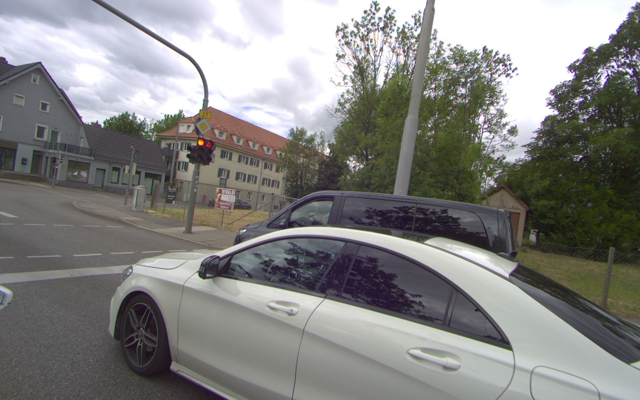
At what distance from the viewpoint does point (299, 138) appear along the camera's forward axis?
43.8 meters

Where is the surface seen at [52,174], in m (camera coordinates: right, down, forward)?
(-29.26, -3.64, 35.72)

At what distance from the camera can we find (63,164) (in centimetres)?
3420

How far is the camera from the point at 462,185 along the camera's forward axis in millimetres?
12445

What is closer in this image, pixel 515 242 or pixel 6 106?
pixel 515 242

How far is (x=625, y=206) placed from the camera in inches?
762

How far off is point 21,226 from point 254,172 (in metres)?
50.7

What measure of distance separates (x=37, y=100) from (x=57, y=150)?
19.0ft

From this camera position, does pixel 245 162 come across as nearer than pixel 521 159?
No

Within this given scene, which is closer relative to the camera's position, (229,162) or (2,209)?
(2,209)

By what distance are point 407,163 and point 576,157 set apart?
18.4 m

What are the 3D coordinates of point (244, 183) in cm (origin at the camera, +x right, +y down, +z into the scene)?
(-1329, -421, 5705)

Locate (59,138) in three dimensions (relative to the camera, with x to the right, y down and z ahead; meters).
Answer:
(-29.58, -7.63, 37.19)

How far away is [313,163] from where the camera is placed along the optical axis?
4353 centimetres

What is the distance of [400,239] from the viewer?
2.00 meters

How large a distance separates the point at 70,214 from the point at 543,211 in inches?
962

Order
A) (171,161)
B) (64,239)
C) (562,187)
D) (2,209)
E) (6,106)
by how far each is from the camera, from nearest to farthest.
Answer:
(64,239) → (2,209) → (562,187) → (6,106) → (171,161)

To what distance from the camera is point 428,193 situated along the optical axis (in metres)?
10.2

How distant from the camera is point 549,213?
20.0m

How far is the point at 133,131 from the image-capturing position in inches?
1924

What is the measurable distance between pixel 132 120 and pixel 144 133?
250 centimetres

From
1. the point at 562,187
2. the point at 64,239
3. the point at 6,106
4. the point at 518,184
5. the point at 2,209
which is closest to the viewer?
the point at 64,239

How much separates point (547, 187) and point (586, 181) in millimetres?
2188
